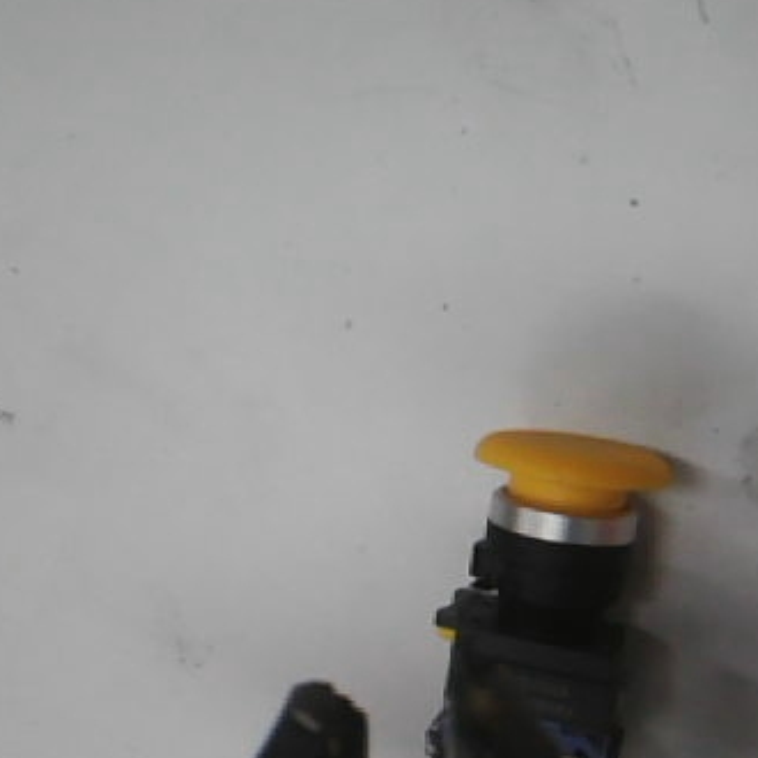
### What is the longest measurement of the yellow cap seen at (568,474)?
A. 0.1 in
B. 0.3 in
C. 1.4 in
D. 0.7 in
C

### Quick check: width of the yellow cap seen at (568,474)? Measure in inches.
0.6 in

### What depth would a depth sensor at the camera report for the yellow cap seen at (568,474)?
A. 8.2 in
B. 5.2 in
A

